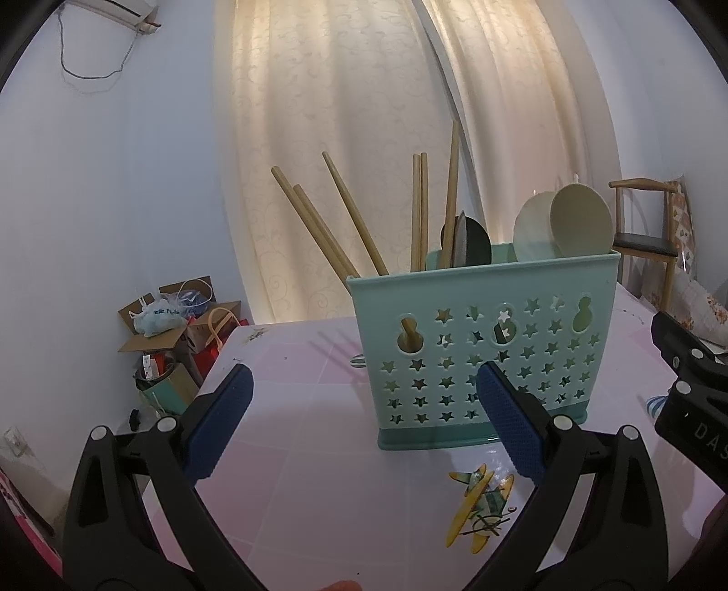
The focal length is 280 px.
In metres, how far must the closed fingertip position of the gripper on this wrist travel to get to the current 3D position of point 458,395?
0.074

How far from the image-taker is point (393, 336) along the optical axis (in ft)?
0.521

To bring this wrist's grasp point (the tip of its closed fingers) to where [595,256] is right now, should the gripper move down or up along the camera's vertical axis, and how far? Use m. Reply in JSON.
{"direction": "up", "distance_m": 0.053}

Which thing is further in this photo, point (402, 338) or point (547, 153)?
point (547, 153)

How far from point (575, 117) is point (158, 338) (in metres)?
2.607

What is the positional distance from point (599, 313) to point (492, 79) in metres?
1.640

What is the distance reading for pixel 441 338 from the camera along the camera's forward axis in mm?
153

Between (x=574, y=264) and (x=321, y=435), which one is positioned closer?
(x=574, y=264)

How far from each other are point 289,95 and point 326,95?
0.216 meters

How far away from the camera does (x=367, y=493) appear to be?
0.174 metres

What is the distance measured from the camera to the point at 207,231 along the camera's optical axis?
1360mm

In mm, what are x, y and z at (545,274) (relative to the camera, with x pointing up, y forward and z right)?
(8, 130, 99)

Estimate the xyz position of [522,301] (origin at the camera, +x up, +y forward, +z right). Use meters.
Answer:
(-0.007, 0.139, 0.088)

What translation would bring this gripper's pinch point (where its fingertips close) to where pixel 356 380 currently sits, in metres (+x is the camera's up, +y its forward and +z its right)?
(-0.074, 0.193, -0.010)

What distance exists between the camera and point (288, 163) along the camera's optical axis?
4.544ft

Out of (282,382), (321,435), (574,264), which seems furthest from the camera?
(282,382)

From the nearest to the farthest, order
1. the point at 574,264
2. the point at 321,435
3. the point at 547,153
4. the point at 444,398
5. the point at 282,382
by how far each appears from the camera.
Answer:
the point at 574,264 → the point at 444,398 → the point at 321,435 → the point at 282,382 → the point at 547,153

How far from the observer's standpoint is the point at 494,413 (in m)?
0.084

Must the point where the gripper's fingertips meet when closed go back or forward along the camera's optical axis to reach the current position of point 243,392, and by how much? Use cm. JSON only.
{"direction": "back", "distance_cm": 4.2}

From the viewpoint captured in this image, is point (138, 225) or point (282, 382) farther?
point (138, 225)

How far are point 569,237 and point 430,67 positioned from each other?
1.605 meters

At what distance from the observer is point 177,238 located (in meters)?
1.353

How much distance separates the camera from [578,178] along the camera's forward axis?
124.1cm

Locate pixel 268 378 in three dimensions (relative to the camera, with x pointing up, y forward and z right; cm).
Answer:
(-12.2, 35.8, -13.3)

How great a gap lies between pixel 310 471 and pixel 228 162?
5.259 feet

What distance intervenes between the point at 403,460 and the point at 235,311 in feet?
4.147

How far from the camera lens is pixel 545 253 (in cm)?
16.2
